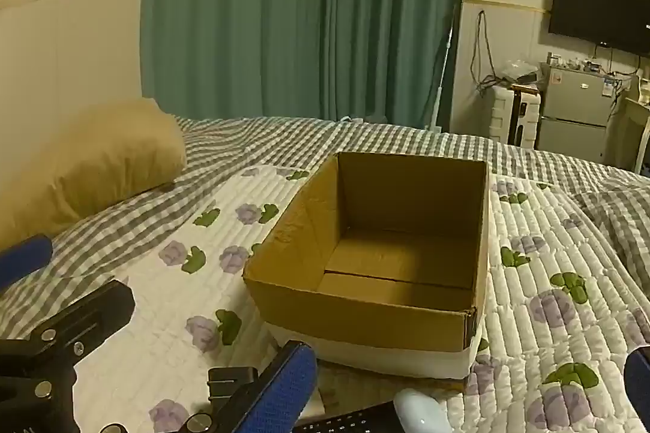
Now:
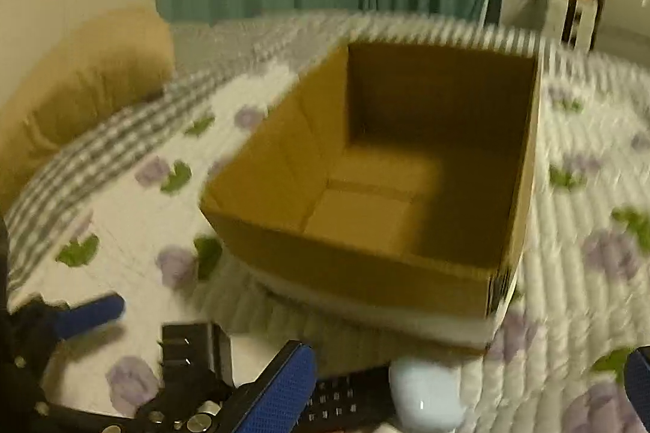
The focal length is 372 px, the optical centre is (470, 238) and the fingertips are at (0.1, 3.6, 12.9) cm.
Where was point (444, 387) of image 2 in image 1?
[436, 412]
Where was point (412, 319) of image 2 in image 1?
[406, 360]
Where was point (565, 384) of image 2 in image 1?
[526, 396]
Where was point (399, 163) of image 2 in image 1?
[380, 252]
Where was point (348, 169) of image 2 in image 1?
[340, 260]
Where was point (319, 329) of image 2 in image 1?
[330, 379]
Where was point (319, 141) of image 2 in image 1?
[317, 237]
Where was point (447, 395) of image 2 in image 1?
[439, 418]
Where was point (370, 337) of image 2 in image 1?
[373, 381]
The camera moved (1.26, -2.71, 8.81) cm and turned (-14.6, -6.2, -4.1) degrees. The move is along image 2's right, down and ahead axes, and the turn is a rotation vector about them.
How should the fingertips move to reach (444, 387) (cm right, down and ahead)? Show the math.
In image 1: (436, 412)
Lens distortion: too large to triangulate
Estimated depth: about 20.9 cm
Right of the camera: about -1.6 cm
Down from the camera: about 8.9 cm
From the fingertips = (right, down, depth) - fingertips = (-1.6, 8.9, 20.9) - (0.1, 3.6, 12.9) = (-1.7, 5.3, 8.0) cm
Would closing now pinch that exact spot? no
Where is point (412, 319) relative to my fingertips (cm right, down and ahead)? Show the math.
In image 1: (406, 360)
Lens distortion: small
Corrected for the turn = (406, 360) rotated by (14.6, 6.2, 4.1) degrees = (444, 257)
Parallax in y = 257 - 319 = -62 px
Pixels from centre = 257 - 238 = 19 px
Depth = (focal length * move down - pixels from centre * move ahead) / parallax = (372 * (-2.71) - 19 * 8.81) / (-62) = (-1008.12 - 167.39) / (-62) = -1175.51 / (-62) = 19.0 cm
Right of the camera: about -3.1 cm
Down from the camera: about 4.3 cm
From the fingertips = (right, down, depth) - fingertips = (-3.1, 4.3, 19.0) - (0.1, 3.6, 12.9) = (-3.2, 0.7, 6.1) cm
Would closing now pinch that exact spot? no
